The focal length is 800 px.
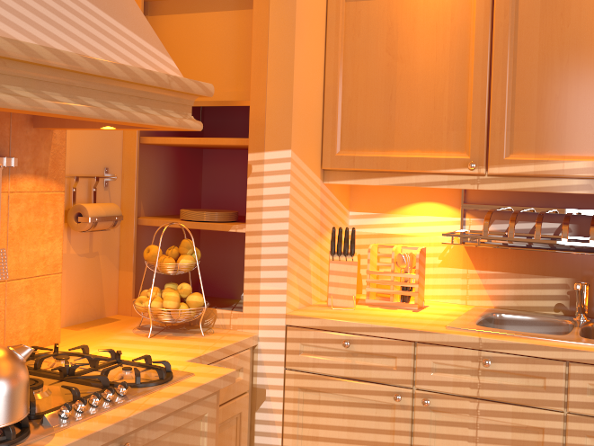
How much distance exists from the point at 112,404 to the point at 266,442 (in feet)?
3.37

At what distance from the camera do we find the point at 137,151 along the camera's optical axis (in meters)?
2.96

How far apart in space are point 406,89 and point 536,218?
2.05 feet

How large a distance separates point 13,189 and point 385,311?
135 centimetres

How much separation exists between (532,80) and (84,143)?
154 centimetres

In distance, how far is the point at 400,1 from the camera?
2.81 metres

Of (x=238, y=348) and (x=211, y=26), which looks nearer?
(x=238, y=348)

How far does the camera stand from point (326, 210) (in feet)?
9.94

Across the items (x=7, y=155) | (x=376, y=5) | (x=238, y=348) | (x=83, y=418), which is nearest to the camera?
(x=83, y=418)

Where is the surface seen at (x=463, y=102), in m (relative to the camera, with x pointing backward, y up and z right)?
(-2.74, 0.41, 0.57)

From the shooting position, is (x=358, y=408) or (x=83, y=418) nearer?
(x=83, y=418)

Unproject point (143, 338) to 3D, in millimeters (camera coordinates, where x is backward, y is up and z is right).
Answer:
(-2618, -379, -505)

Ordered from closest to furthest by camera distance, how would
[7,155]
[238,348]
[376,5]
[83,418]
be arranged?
[83,418]
[7,155]
[238,348]
[376,5]

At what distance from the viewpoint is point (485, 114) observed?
8.86 ft

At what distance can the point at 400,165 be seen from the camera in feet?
9.27

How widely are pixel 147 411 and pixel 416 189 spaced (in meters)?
1.62

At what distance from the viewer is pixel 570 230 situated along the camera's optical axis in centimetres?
293

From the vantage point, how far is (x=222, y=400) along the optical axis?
8.41ft

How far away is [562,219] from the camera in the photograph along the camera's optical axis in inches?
116

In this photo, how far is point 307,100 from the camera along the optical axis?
2804 mm

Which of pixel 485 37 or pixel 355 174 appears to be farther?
pixel 355 174

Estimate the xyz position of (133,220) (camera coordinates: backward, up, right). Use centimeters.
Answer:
(-297, 1, -61)

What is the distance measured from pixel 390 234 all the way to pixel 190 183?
896 mm
